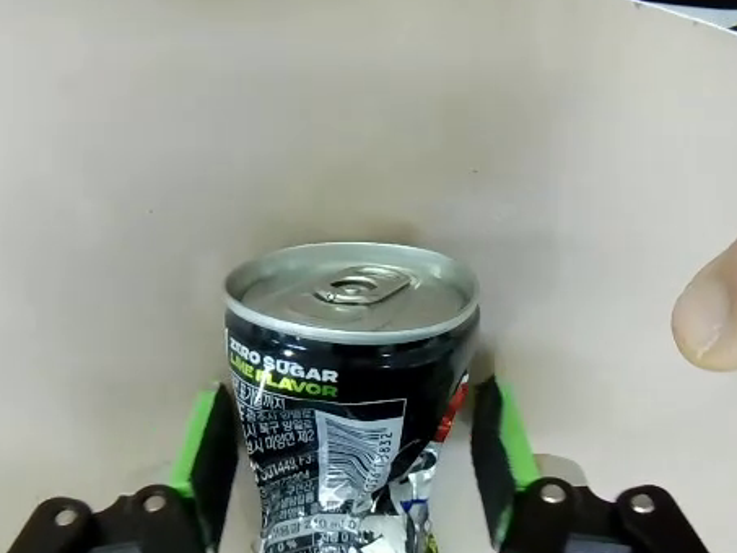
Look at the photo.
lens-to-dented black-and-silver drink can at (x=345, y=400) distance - 10.4 cm.
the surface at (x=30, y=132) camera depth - 12.4 cm.
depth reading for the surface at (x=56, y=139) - 12.6 cm.
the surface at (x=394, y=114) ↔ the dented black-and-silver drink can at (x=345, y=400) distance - 6.6 cm.
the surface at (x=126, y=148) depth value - 12.8 cm.
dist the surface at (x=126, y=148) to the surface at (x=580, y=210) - 11.1 cm.
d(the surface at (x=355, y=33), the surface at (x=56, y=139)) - 7.6 cm.
